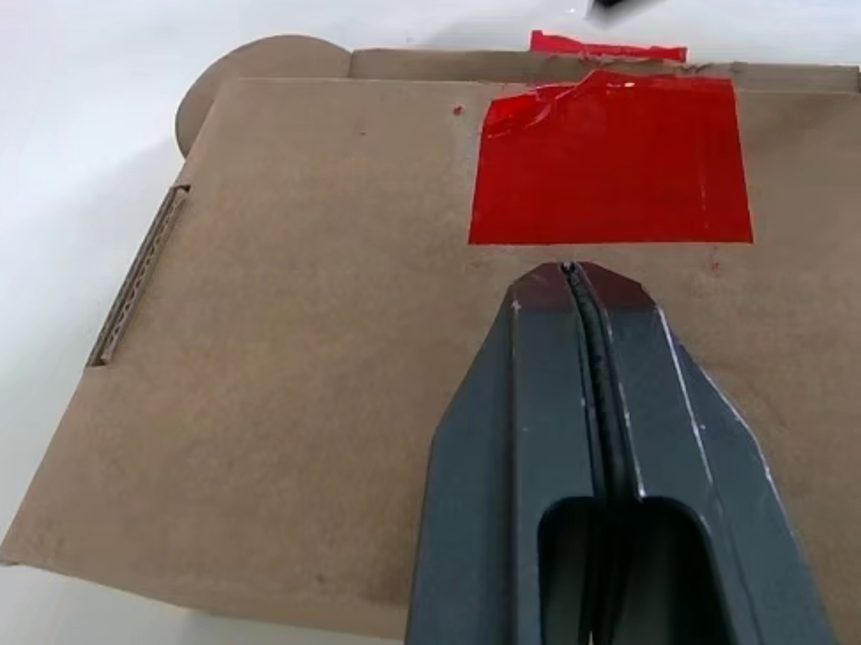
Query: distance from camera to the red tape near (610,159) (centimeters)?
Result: Close to 12.1 centimeters.
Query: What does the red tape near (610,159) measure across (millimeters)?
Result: Roughly 45 millimeters.
